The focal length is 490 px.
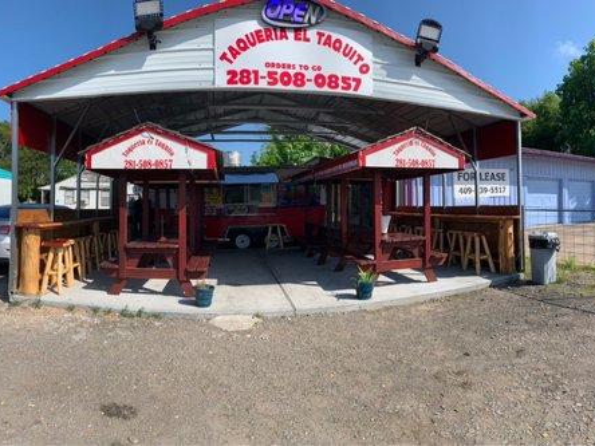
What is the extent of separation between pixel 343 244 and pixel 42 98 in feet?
18.7

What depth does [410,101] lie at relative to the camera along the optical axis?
27.9 feet

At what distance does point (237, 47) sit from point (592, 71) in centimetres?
2668

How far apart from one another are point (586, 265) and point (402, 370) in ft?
23.8

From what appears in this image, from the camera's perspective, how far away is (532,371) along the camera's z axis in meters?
4.56

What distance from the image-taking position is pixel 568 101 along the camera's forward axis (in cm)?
2844

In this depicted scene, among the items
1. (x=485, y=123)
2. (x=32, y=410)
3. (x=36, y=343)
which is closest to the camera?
(x=32, y=410)

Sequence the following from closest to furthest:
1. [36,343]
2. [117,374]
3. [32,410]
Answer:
[32,410]
[117,374]
[36,343]

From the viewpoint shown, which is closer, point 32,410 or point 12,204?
point 32,410

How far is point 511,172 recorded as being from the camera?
65.3 feet

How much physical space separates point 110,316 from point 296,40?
5.04m

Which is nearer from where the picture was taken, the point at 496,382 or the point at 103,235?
the point at 496,382

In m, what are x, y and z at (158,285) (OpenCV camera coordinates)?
(-2.36, 1.08, 8.53)

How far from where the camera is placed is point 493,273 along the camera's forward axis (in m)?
9.16

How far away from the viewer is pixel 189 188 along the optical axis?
36.0 ft

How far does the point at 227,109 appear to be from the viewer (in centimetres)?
1264

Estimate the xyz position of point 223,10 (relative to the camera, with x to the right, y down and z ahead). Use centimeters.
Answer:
(-115, -333, 772)

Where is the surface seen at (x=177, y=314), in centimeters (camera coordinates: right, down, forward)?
(-162, 124, 677)

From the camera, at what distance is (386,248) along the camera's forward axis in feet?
27.4

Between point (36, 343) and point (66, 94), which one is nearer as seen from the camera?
point (36, 343)

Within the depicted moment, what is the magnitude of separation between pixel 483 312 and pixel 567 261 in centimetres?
464

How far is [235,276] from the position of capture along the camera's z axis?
9.75 metres

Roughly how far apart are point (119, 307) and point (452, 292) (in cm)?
512
